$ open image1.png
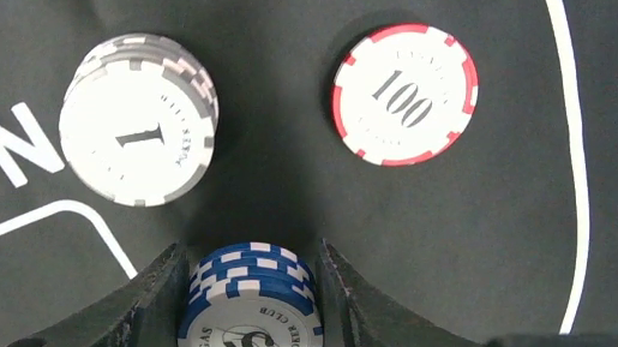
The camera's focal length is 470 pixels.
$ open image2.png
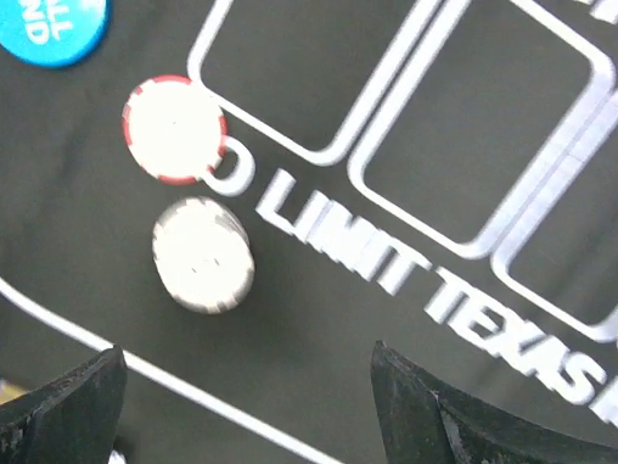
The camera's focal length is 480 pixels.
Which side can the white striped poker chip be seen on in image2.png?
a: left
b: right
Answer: a: left
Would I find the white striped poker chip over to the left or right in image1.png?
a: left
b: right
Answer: b: right
